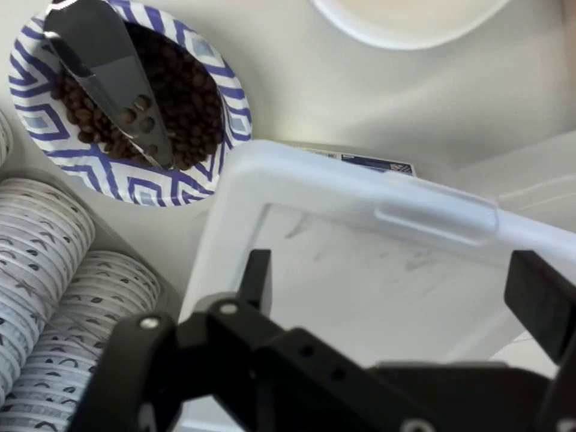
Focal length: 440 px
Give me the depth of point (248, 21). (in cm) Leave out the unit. 27.2
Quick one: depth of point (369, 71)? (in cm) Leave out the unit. 28.7
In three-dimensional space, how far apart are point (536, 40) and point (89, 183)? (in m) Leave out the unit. 0.311
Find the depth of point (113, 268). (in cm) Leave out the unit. 40.8
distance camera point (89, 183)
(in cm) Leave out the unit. 32.0
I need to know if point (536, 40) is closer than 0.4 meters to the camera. Yes.
